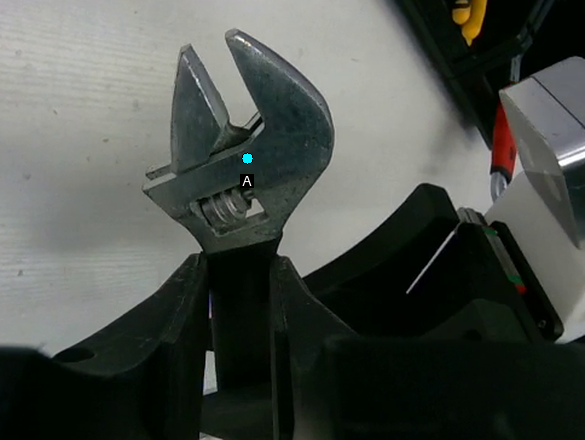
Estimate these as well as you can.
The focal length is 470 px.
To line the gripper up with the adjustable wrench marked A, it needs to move 3 mm right.
